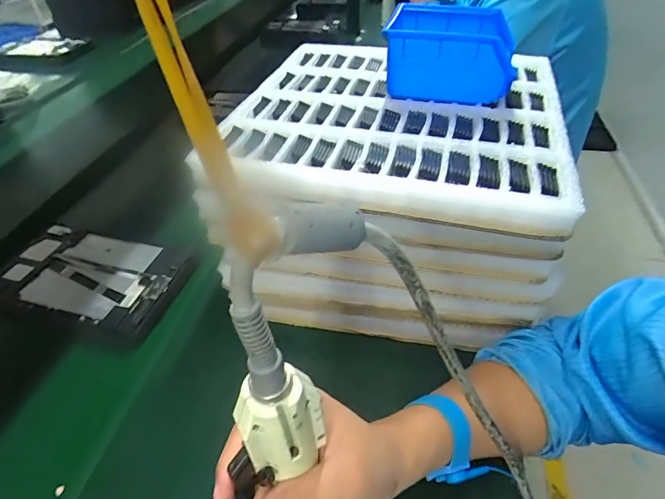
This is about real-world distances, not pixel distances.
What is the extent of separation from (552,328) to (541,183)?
0.474ft

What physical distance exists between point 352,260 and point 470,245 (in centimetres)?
11.2

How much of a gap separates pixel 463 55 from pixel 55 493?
564mm

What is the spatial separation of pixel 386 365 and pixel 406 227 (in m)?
0.207

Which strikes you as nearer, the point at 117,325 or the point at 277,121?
the point at 277,121

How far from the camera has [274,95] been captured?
484 mm

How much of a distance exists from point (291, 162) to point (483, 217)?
176 mm

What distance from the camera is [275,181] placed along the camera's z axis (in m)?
0.367

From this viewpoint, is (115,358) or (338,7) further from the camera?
(338,7)

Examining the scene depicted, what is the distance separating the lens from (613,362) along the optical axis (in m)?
0.326

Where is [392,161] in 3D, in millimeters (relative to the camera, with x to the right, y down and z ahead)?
(55, -80, 378)

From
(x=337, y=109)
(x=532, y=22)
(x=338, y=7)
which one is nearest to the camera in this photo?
(x=337, y=109)

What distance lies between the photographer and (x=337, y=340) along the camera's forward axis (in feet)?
1.623

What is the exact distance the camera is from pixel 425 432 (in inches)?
11.96

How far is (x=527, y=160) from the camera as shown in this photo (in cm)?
36.8

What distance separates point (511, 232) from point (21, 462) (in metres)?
0.506

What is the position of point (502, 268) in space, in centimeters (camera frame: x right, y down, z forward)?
(15.5, 1.7, 37.5)

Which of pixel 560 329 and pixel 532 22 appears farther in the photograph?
pixel 532 22

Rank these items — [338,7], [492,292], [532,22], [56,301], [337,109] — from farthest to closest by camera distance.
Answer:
[338,7], [532,22], [56,301], [337,109], [492,292]

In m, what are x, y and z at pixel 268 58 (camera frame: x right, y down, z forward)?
(-0.209, -0.619, 1.339)

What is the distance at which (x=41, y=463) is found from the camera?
1.320ft

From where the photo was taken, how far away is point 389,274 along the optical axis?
0.413 meters

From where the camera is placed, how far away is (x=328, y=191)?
357mm
